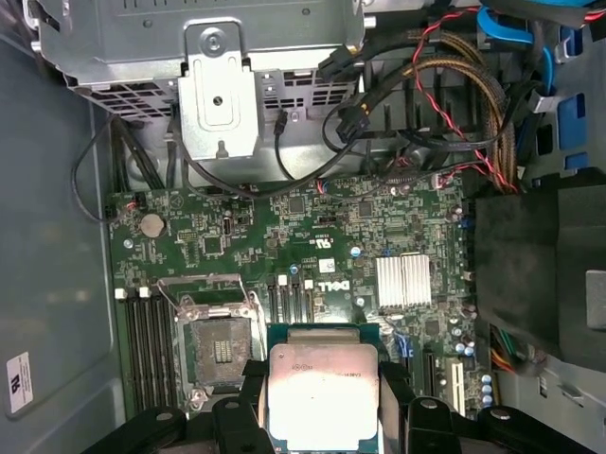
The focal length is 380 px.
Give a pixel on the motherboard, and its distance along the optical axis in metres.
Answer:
(312, 237), 0.322 metres

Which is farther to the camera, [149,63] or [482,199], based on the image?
[482,199]

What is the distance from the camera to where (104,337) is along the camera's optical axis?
308 millimetres

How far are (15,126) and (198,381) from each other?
234 mm

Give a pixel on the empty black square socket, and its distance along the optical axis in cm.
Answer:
(219,345), 32.2 cm

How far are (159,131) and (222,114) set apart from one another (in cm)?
12.8

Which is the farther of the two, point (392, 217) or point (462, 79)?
point (392, 217)

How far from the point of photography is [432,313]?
32.4 cm

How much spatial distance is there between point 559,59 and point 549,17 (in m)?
0.084

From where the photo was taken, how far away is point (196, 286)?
1.059ft

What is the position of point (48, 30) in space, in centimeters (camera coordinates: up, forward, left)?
(10.1, 18.5, 12.7)

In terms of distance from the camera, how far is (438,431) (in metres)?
0.094

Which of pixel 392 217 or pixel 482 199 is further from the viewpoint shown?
pixel 392 217

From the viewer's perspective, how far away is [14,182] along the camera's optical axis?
217 millimetres

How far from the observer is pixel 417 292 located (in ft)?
1.030

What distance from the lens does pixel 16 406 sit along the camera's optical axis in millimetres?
211

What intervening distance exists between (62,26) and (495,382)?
40.3cm

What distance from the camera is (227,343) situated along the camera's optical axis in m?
0.322

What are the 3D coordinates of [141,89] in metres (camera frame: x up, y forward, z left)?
(0.097, 0.254, 0.110)
